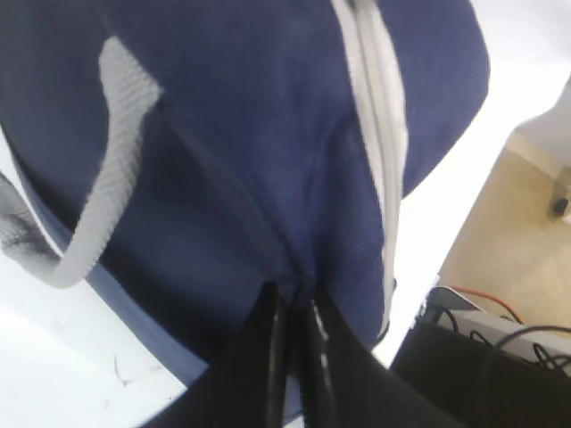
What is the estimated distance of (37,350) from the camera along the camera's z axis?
281mm

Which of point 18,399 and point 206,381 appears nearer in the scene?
point 206,381

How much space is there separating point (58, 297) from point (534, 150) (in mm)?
1266

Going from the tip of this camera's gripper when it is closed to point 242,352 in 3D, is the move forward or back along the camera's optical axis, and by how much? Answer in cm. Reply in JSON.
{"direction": "back", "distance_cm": 3.8}

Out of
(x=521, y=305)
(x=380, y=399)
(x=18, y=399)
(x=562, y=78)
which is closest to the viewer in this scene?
(x=380, y=399)

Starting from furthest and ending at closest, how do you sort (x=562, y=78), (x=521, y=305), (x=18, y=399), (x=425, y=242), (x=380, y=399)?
1. (x=521, y=305)
2. (x=562, y=78)
3. (x=425, y=242)
4. (x=18, y=399)
5. (x=380, y=399)

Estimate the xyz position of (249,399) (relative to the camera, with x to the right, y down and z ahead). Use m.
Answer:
(-0.006, 0.031, 0.067)

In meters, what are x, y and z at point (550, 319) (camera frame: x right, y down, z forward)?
(0.688, 0.313, 1.150)

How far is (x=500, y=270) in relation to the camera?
3.787ft

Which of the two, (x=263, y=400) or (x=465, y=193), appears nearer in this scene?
(x=263, y=400)

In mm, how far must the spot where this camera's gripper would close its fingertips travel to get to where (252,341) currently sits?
36

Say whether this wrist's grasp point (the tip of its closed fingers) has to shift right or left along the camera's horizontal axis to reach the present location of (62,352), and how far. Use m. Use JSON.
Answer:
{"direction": "left", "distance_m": 0.144}

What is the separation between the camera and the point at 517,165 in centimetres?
124.3

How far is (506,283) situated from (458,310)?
0.952ft

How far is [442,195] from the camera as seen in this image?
0.36 m

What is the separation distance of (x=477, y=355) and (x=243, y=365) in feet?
2.50

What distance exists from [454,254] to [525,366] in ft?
1.58

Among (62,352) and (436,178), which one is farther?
(436,178)

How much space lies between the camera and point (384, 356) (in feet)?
1.04

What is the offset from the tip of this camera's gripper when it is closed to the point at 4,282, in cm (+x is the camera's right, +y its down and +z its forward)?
(-18.5, 2.2, 16.7)

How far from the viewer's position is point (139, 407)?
0.28 m

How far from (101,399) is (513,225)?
1.17 metres

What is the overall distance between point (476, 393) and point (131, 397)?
22.26 inches

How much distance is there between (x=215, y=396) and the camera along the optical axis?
0.224ft

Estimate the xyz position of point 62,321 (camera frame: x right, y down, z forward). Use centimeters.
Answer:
(-14.4, 7.9, 28.8)

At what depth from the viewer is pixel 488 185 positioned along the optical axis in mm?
1209

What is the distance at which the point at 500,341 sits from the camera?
0.73 meters
